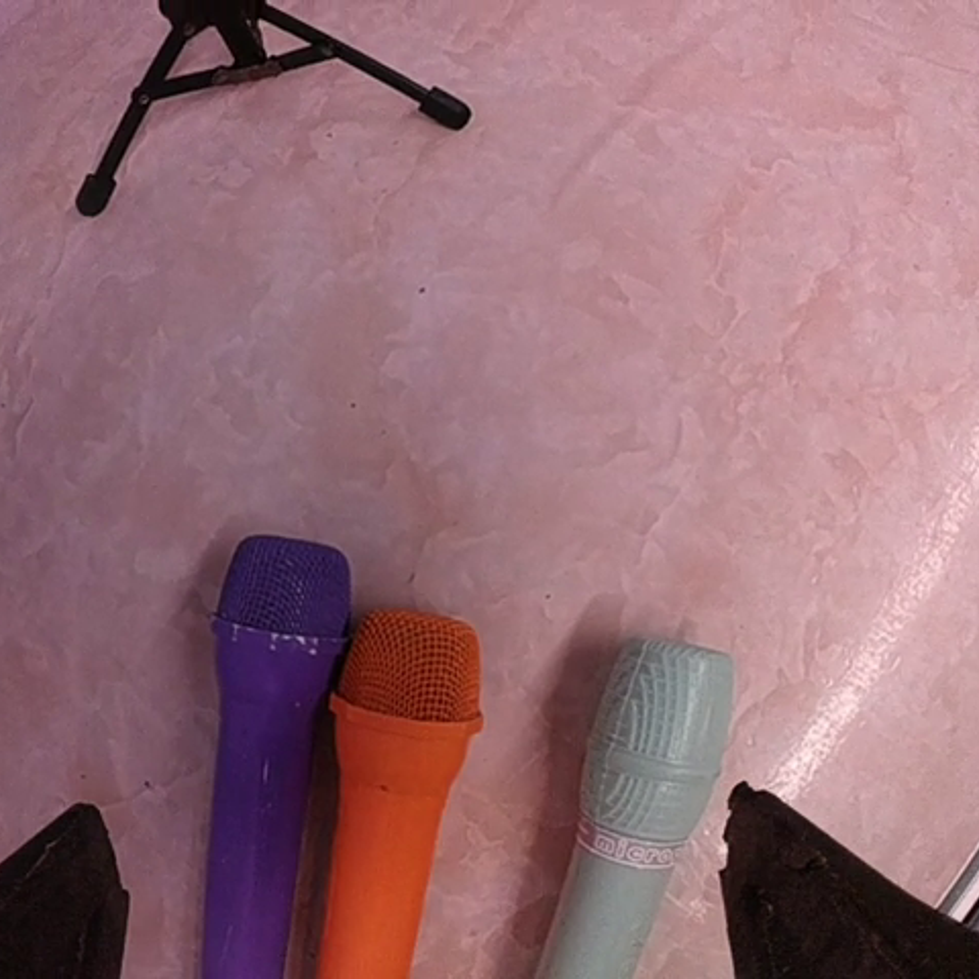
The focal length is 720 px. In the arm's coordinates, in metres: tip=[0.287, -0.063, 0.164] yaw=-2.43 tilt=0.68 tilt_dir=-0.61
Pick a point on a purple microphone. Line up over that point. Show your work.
Purple microphone: pixel (268, 755)
Where the gripper would land: (504, 717)
Error right in the picture ~ -0.074 m
Error up in the picture ~ -0.009 m
Picture right, in the arm's axes = (cos(yaw), sin(yaw)) = (cos(-2.43), sin(-2.43)) = (-0.757, -0.653)
Picture up, in the arm's axes = (-sin(yaw), cos(yaw)) = (0.653, -0.757)
Move = error right * picture right + error up * picture up = -0.074 * (-0.757, -0.653) + (-0.009) * (0.653, -0.757) = (0.050, 0.055) m
Goal = tip + move = (0.287, -0.063) + (0.050, 0.055) = (0.337, -0.008) m
Distance to move = sqrt(0.050**2 + 0.055**2) = 0.074 m
Lined up before moving (within 0.02 m)? 0.074 >= 0.02, so no
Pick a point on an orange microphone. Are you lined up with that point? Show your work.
Orange microphone: pixel (400, 796)
Where the gripper would land: (504, 717)
Error right in the picture ~ -0.029 m
Error up in the picture ~ -0.020 m
Picture right, in the arm's axes = (cos(yaw), sin(yaw)) = (cos(-2.43), sin(-2.43)) = (-0.757, -0.653)
Picture up, in the arm's axes = (-sin(yaw), cos(yaw)) = (0.653, -0.757)
Move = error right * picture right + error up * picture up = -0.029 * (-0.757, -0.653) + (-0.020) * (0.653, -0.757) = (0.009, 0.034) m
Goal = tip + move = (0.287, -0.063) + (0.009, 0.034) = (0.296, -0.029) m
Distance to move = sqrt(0.009**2 + 0.034**2) = 0.035 m
Lined up (within 0.02 m)? 0.035 >= 0.02, so no
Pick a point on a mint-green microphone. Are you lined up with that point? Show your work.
Mint-green microphone: pixel (635, 816)
Where the gripper would land: (504, 717)
Error right in the picture ~ 0.043 m
Error up in the picture ~ -0.029 m
Picture right, in the arm's axes = (cos(yaw), sin(yaw)) = (cos(-2.43), sin(-2.43)) = (-0.757, -0.653)
Picture up, in the arm's axes = (-sin(yaw), cos(yaw)) = (0.653, -0.757)
Move = error right * picture right + error up * picture up = 0.043 * (-0.757, -0.653) + (-0.029) * (0.653, -0.757) = (-0.051, -0.006) m
Goal = tip + move = (0.287, -0.063) + (-0.051, -0.006) = (0.236, -0.069) m
Distance to move = sqrt((-0.051)**2 + (-0.006)**2) = 0.051 m
Lined up (within 0.02 m)? 0.051 >= 0.02, so no
